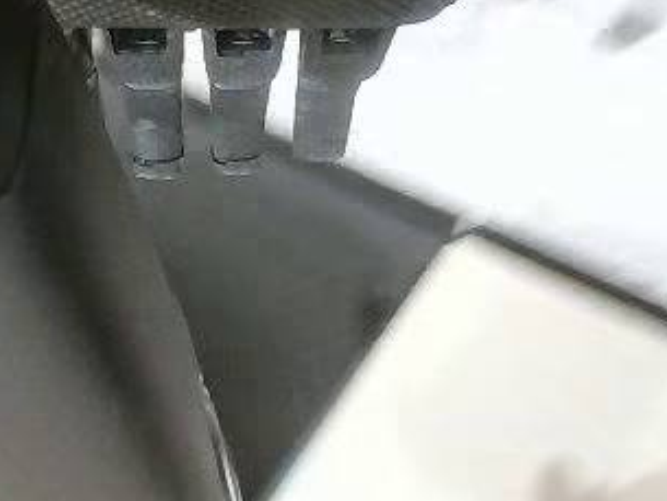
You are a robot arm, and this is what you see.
1. What's the distance from my viewpoint to pixel (75, 62)?
A: 26.8 centimeters
B: 13.0 centimeters
C: 6.3 centimeters
D: 3.1 centimeters
C: 6.3 centimeters
2. Looking at this photo, is pixel (340, 97) or pixel (134, 298) farther from where the picture was taken?
A: pixel (340, 97)
B: pixel (134, 298)
A: pixel (340, 97)
3. how far is pixel (134, 298) from pixel (154, 427) in real life
A: 1.7 centimeters
B: 3.3 centimeters
A: 1.7 centimeters
4. Roughly how much farther back than pixel (130, 368) is pixel (563, 469)?
A: 124.4 centimeters
B: 82.3 centimeters
C: 36.1 centimeters
D: 54.5 centimeters
D: 54.5 centimeters
